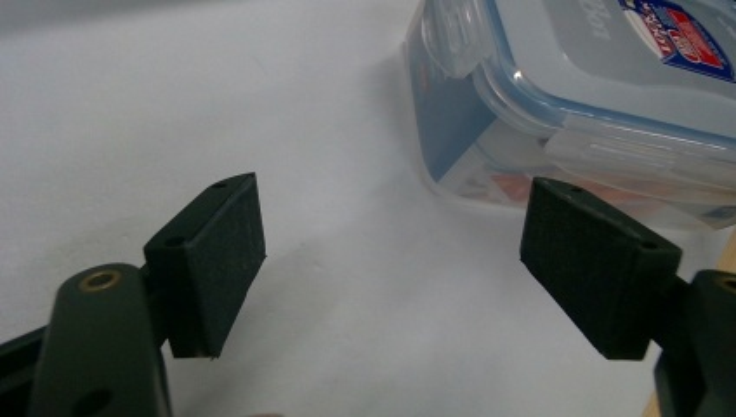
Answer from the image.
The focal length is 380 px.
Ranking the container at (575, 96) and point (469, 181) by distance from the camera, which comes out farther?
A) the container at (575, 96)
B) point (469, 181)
B) point (469, 181)
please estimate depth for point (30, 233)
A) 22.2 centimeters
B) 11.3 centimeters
B) 11.3 centimeters
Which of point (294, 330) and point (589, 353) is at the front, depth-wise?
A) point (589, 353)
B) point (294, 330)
B) point (294, 330)
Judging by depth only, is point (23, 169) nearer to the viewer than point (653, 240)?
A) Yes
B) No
B) No
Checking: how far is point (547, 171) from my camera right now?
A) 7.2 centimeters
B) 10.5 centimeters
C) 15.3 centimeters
C) 15.3 centimeters
